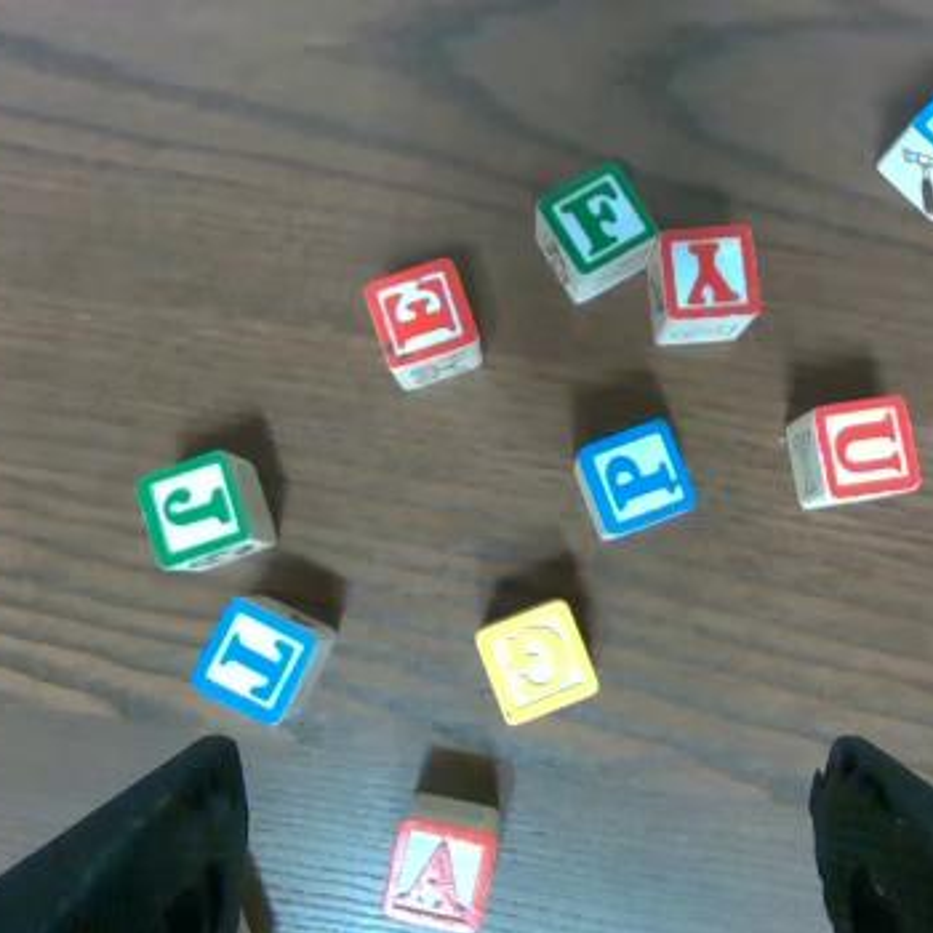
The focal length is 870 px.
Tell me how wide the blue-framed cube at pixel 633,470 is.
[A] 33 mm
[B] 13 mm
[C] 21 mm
A
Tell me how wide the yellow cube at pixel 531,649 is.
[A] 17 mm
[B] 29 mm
B
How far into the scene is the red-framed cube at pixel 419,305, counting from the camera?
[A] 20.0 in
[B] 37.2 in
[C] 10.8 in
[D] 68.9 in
C
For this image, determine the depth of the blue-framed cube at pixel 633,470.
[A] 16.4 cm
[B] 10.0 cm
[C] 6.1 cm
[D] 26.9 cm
D
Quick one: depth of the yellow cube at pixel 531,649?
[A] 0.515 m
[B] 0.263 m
B
